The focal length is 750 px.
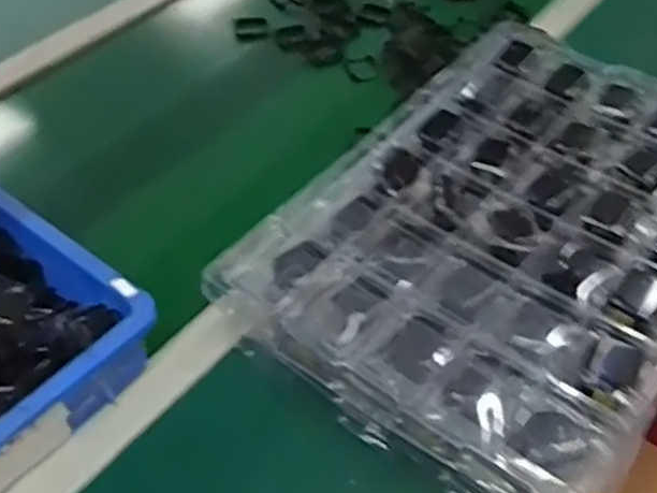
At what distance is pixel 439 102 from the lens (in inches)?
28.13

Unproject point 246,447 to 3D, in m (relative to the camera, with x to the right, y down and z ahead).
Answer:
(-0.069, 0.170, 0.637)

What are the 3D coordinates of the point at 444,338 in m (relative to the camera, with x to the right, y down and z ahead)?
(0.085, 0.067, 0.545)

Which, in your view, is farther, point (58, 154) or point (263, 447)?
point (58, 154)

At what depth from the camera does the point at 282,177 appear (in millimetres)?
771

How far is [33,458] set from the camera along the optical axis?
0.544 metres

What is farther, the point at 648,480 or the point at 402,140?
the point at 648,480

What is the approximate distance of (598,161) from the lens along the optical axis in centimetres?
65.0

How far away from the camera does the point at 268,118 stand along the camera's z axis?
83.7 cm

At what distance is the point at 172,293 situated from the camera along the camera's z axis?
72.7 centimetres

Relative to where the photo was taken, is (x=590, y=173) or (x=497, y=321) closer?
(x=497, y=321)

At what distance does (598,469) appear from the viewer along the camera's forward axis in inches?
18.72

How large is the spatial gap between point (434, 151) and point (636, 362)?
0.819ft

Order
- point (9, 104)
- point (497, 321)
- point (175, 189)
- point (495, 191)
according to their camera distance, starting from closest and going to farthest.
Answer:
1. point (497, 321)
2. point (495, 191)
3. point (175, 189)
4. point (9, 104)

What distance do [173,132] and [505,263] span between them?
1.365ft

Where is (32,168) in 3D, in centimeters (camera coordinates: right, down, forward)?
(-30.8, -8.2, 80.6)

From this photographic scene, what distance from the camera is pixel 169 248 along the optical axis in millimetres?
746

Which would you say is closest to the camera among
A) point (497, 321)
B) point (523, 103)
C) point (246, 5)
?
point (497, 321)

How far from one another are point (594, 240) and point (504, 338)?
120 mm

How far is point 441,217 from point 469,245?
0.033 meters

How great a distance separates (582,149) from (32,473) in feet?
1.687

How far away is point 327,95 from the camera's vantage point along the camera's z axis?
866mm

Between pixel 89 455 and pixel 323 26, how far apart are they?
0.623 metres
